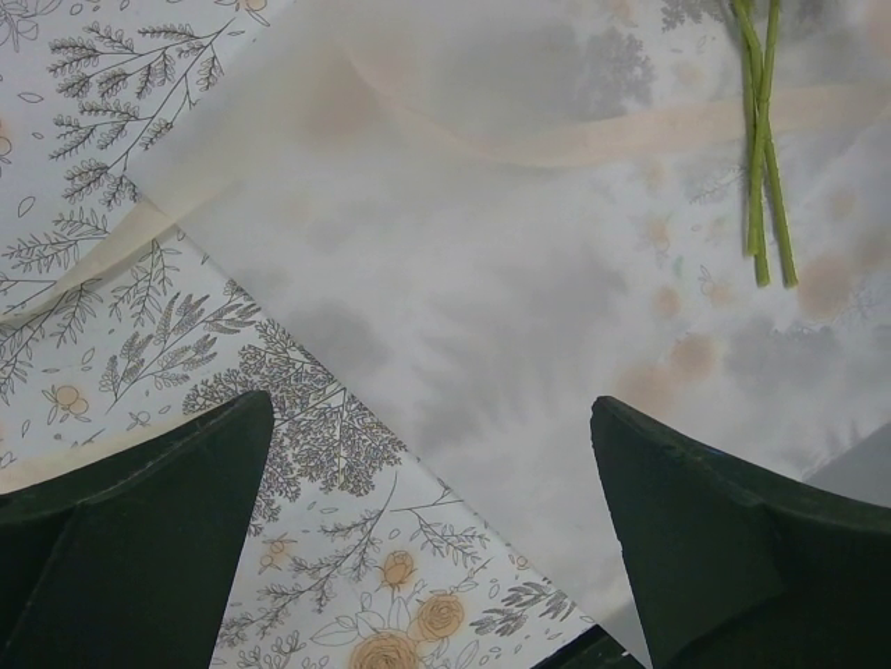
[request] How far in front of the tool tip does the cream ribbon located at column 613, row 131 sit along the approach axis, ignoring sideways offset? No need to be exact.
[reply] Approx. 21cm.
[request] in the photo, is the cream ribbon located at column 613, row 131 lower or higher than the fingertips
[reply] Higher.
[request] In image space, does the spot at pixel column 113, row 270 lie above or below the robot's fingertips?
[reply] Above.
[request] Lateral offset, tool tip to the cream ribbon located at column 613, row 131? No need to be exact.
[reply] 10cm right.
